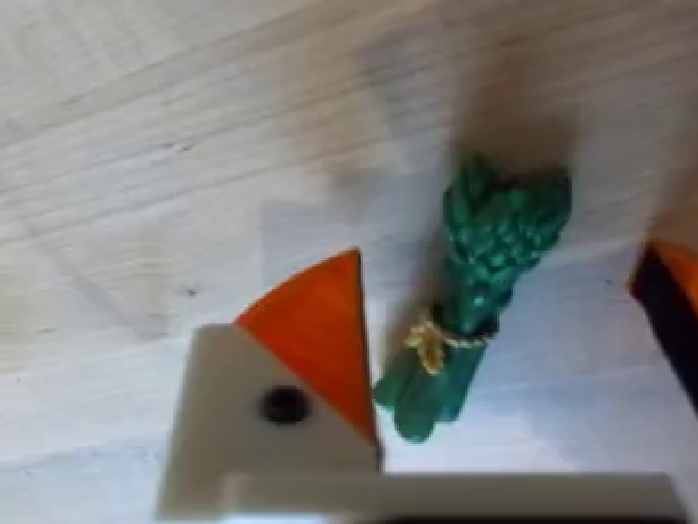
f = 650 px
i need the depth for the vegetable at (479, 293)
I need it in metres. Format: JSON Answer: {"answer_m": 0.182}
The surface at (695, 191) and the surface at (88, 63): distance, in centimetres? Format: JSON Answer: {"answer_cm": 18.0}
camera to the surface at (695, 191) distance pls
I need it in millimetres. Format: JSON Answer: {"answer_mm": 180}
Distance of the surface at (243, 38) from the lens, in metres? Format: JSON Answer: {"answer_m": 0.181}
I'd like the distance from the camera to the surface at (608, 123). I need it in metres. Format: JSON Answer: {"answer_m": 0.175}
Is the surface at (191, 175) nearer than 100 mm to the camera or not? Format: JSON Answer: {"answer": false}
